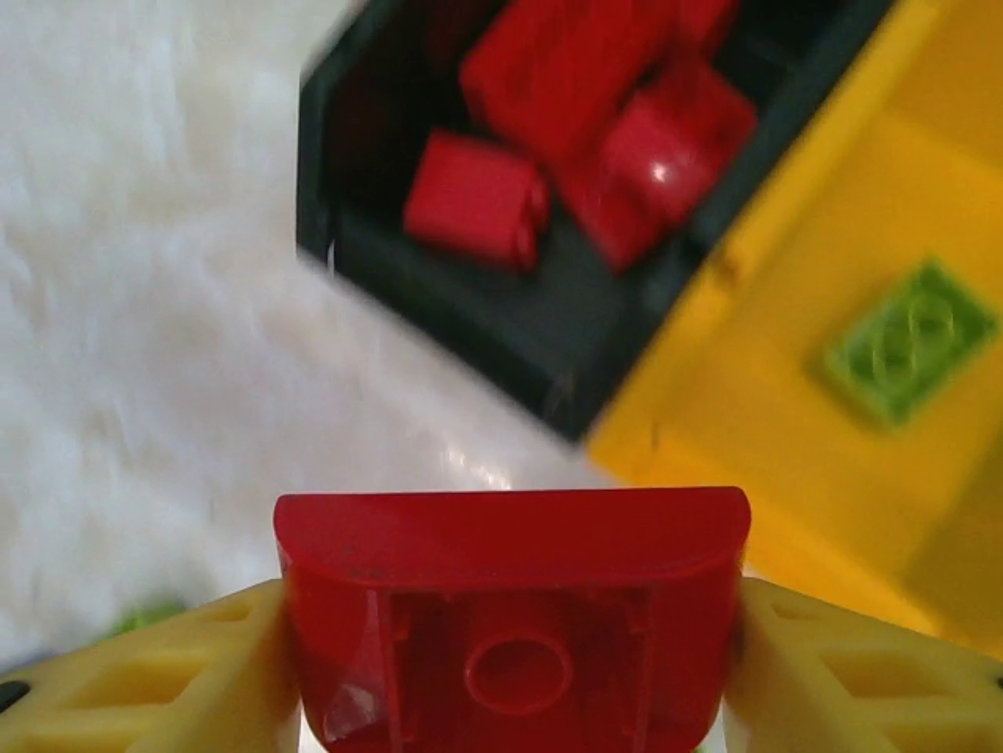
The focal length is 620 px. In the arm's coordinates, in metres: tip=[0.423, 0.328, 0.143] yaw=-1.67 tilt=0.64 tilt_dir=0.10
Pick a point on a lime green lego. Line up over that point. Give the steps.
Lime green lego: at (900, 353)
Spot straight below the gripper: (505, 616)
Error right in the image ≈ 0.112 m
Error up in the image ≈ 0.060 m
Image right, in the arm's axes = (cos(yaw), sin(yaw)) = (cos(-1.67), sin(-1.67)) = (-0.099, -0.995)
Image up, in the arm's axes = (-sin(yaw), cos(yaw)) = (0.995, -0.099)
Move = error right × image right + error up × image up = 0.112 × (-0.099, -0.995) + 0.060 × (0.995, -0.099) = (0.049, -0.117) m
Target = tip + move = (0.423, 0.328) + (0.049, -0.117) = (0.472, 0.211) m
Distance to move = √(0.049² + (-0.117)²) = 0.127 m
Already lined up (within 0.02 m)? 0.127 ≥ 0.02, so no
